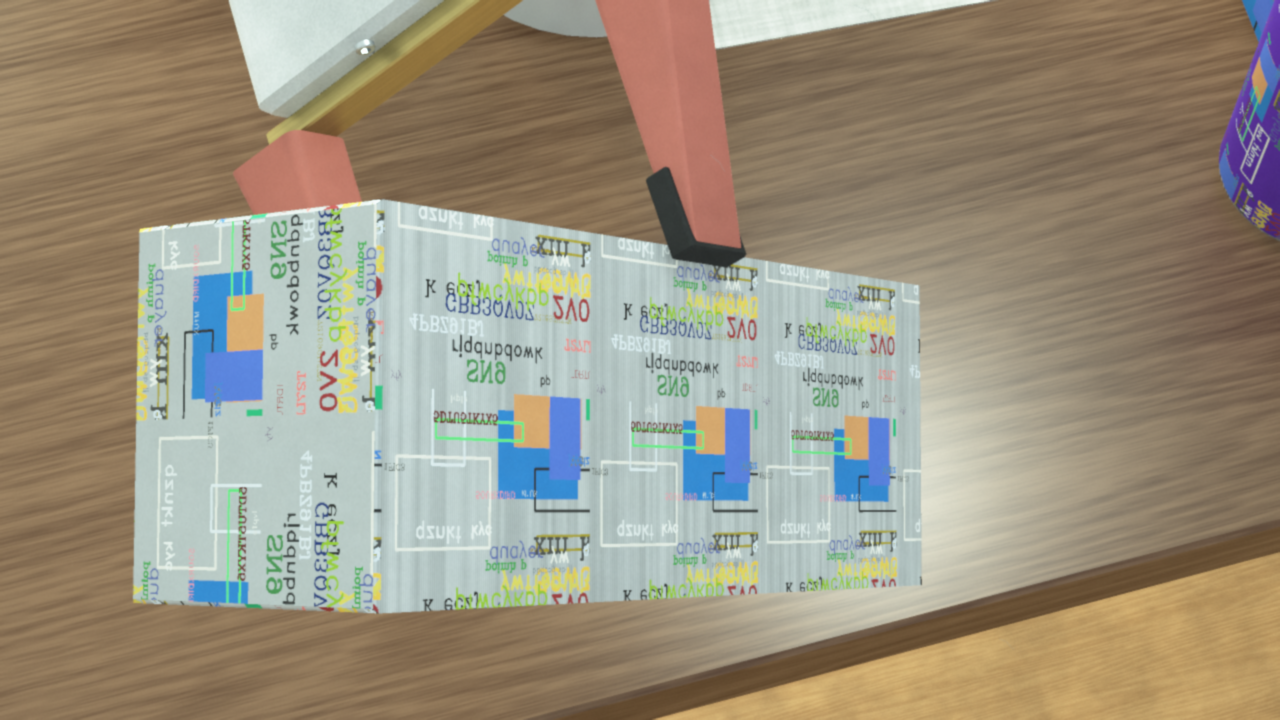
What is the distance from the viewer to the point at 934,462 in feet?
2.537

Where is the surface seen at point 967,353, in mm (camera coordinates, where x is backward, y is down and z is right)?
(-796, -2, 121)

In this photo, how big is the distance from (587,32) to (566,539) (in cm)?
46.3

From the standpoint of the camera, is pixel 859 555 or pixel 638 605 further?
pixel 638 605

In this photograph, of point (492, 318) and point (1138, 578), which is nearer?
point (492, 318)

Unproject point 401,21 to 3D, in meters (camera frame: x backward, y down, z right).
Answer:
(-0.517, -0.081, -0.057)

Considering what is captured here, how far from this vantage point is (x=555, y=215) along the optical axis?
2.720ft

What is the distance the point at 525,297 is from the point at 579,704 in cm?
33.0

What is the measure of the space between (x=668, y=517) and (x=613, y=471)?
0.021m

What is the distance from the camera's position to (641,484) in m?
0.452

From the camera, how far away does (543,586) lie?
0.426 m

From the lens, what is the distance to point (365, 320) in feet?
1.297

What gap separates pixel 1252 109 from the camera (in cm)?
78.5

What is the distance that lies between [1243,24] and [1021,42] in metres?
0.091

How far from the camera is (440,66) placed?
0.866 meters

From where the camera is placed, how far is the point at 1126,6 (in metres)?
0.877

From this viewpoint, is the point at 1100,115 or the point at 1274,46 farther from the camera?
the point at 1100,115

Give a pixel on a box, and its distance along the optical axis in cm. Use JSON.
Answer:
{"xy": [510, 417], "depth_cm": 42.1}
